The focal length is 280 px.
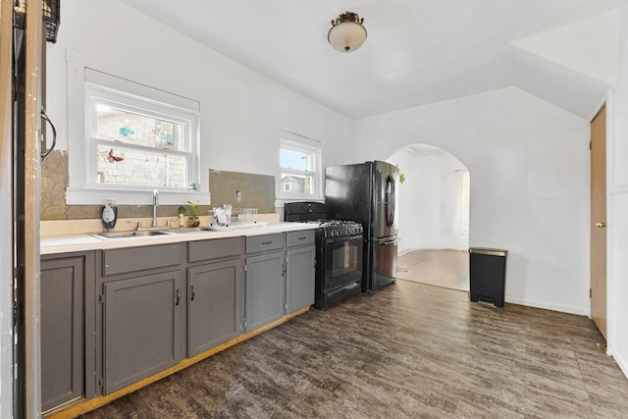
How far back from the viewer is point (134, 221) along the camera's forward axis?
2.29 metres

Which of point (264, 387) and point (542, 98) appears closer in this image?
point (264, 387)

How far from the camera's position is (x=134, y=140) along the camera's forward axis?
2438 millimetres

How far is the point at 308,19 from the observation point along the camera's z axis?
2.29 m

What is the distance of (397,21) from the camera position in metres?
2.30

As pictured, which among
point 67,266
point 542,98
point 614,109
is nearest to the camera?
point 67,266

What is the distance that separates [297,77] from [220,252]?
232 centimetres

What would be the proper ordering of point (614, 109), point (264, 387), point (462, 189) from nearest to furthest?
point (264, 387) → point (614, 109) → point (462, 189)

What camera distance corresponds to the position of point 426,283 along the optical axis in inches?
171

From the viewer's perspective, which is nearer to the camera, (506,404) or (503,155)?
(506,404)

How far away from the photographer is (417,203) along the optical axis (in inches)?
299

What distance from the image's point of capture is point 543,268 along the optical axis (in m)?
3.33

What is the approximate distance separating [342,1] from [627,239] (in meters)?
2.67

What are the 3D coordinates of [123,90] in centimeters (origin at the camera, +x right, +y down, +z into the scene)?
(-152, -95, 225)

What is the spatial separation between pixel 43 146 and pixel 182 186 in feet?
4.49

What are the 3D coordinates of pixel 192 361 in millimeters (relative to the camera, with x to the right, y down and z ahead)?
(-907, 1138, 2107)

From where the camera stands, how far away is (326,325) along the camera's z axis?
9.20 feet

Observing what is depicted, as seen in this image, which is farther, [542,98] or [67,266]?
[542,98]

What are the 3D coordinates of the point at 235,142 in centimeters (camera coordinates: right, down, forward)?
(-86, -73, 309)

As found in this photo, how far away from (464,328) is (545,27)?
2.76m

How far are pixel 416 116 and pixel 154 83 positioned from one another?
354 cm

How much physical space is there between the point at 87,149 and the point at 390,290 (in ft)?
12.1

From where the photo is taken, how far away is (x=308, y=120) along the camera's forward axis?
411 centimetres
